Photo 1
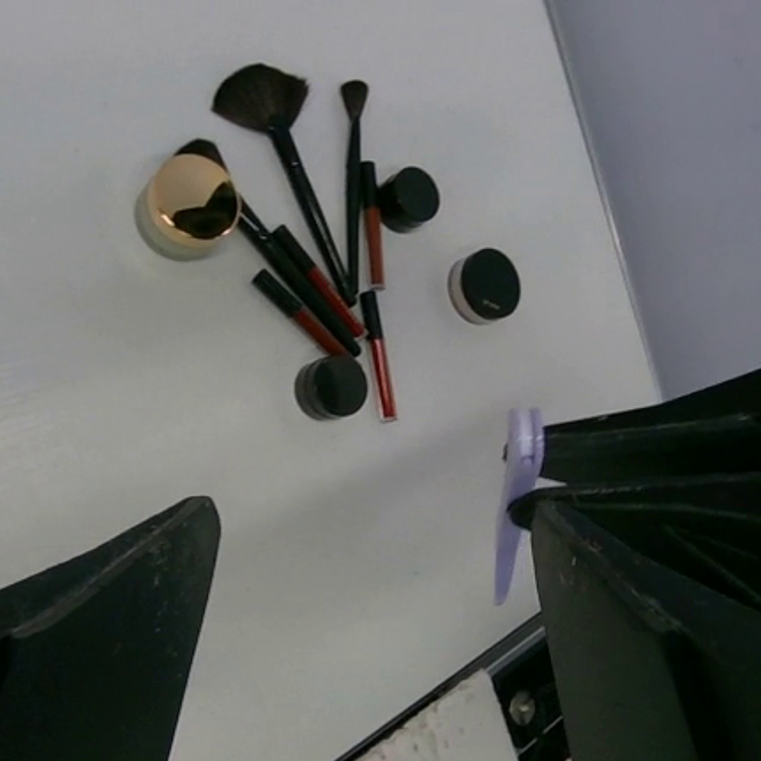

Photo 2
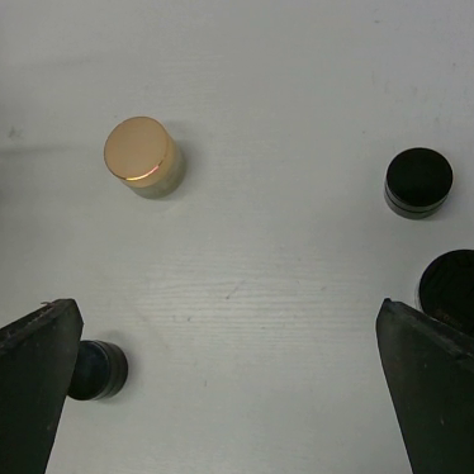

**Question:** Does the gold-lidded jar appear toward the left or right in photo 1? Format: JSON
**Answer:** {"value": "left"}

